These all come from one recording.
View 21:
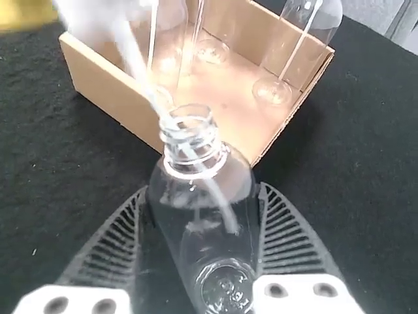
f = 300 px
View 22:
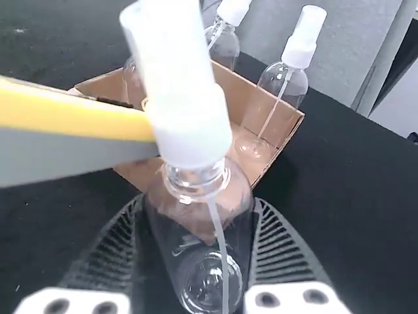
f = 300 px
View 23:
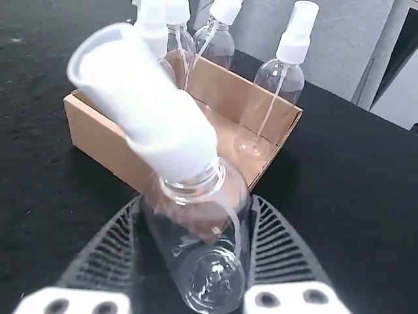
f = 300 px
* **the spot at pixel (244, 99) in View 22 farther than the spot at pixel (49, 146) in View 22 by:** 9 inches
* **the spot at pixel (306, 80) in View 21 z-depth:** 10 inches
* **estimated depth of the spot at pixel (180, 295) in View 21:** 7 inches
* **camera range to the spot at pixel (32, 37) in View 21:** 10 inches
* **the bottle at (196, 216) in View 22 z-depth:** 4 inches
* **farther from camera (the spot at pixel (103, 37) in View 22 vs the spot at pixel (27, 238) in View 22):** The spot at pixel (103, 37) in View 22
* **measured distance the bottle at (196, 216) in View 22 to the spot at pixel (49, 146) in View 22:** 2 inches
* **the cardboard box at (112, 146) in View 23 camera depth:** 9 inches
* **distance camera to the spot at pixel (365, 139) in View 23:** 14 inches
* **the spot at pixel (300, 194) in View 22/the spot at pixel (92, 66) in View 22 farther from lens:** The spot at pixel (92, 66) in View 22
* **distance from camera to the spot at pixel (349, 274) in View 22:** 9 inches
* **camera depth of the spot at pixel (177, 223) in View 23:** 4 inches
